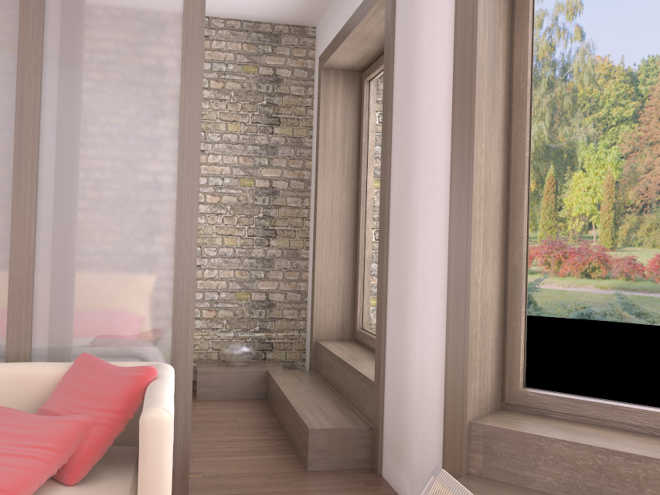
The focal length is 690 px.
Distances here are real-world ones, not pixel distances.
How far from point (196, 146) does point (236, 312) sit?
3058mm

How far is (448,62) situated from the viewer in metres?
3.28

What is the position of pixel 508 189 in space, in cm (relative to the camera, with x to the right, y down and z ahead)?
(91, -30, 348)

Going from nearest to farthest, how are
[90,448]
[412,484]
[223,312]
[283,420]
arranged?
[90,448] → [412,484] → [283,420] → [223,312]

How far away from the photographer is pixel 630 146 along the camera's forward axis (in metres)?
3.13

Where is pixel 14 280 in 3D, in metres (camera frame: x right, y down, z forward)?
(-1.37, 0.14, 2.97)

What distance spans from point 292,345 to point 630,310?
3499mm

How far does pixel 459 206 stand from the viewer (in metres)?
3.21

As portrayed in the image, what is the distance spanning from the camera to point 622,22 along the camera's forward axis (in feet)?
10.3

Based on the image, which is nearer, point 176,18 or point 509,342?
point 176,18

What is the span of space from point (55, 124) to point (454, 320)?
2010 millimetres

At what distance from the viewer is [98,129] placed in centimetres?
306

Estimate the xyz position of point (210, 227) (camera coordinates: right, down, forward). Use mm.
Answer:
(-1039, -172, 5959)

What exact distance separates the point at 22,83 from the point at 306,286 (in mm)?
3532

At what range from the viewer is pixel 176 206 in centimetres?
312

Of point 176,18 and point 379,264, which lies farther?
point 379,264

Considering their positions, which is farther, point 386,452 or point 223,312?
point 223,312

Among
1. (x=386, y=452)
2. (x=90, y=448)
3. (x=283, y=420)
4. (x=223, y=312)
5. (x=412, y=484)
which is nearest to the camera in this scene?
(x=90, y=448)

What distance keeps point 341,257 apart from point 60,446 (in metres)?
3.65

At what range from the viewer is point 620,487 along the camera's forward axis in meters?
2.79

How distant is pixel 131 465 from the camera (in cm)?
257

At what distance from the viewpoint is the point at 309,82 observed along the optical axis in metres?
6.14

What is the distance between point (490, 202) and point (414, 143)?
0.49 meters
